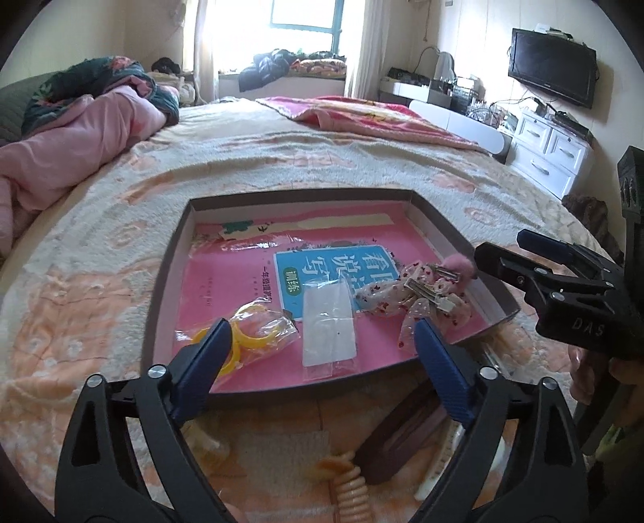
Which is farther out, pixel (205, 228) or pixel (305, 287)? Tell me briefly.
Pixel (205, 228) lies farther out.
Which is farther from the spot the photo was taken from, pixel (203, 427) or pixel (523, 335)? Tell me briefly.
Pixel (523, 335) is deeper.
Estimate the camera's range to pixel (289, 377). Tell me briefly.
It's about 6.2 in away.
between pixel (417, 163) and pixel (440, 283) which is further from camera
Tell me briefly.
Pixel (417, 163) is more distant.
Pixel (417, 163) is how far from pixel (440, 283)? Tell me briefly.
Around 17.3 in.
